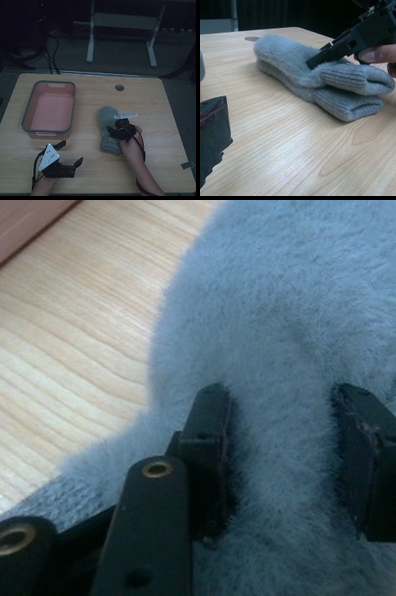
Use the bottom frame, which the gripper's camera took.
The surface at (x=43, y=352) appears at a camera distance of 0.18 meters.
Comparing the surface at (x=12, y=365) and the surface at (x=387, y=358), the more distant object is the surface at (x=12, y=365).
From the viewpoint of this photo, the fluffy grey wool mitten at pixel (x=310, y=306) is 0.11 meters away.
Seen from the camera, the surface at (x=358, y=340) lies at a depth of 0.10 meters.
The camera is separated from the surface at (x=183, y=349) by 0.12 meters.
The surface at (x=208, y=397) appears at a camera distance of 0.09 meters.
The surface at (x=388, y=380) is at a depth of 0.10 meters.
A string stretched from the surface at (x=387, y=358) to the fluffy grey wool mitten at pixel (x=310, y=306) would measure 0.03 meters.
